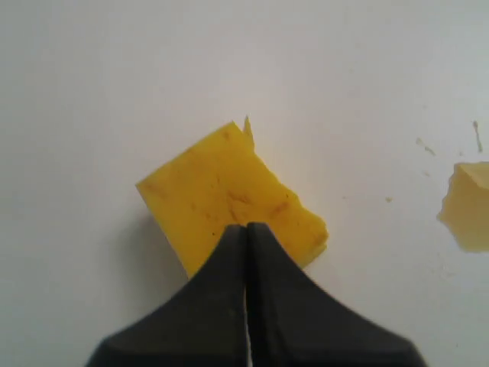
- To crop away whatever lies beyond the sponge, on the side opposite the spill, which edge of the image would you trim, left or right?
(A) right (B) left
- (B) left
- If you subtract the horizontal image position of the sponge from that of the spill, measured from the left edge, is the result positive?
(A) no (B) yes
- (B) yes
